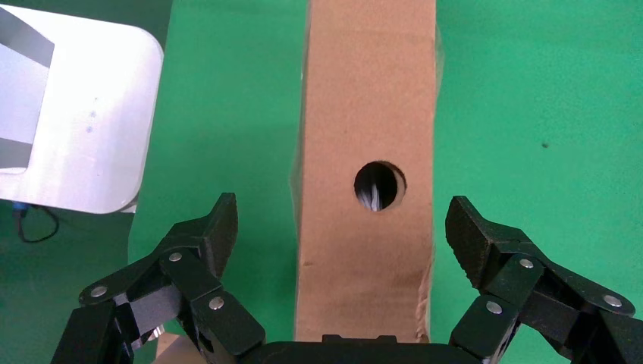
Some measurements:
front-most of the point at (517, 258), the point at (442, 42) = point at (517, 258)
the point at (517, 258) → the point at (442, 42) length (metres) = 0.370
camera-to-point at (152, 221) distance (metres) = 0.390
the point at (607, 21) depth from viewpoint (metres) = 0.395
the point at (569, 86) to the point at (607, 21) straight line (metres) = 0.093
